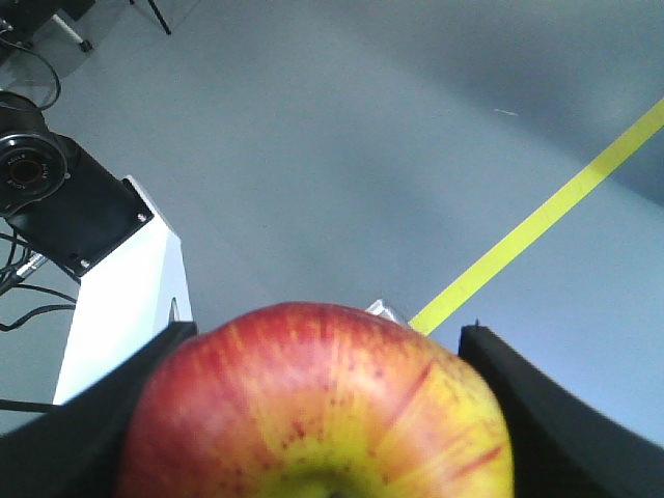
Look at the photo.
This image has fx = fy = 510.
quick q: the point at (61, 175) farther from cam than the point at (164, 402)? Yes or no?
yes
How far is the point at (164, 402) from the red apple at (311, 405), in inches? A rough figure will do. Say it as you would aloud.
one inch
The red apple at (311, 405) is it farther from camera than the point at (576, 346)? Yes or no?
no
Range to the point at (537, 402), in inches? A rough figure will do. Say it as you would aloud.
three inches
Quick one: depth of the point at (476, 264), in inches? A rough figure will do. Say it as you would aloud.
forty-seven inches
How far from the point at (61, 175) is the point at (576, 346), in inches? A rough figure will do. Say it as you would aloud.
thirty-eight inches
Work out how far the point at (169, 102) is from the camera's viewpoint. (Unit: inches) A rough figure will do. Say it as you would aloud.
seventy-nine inches
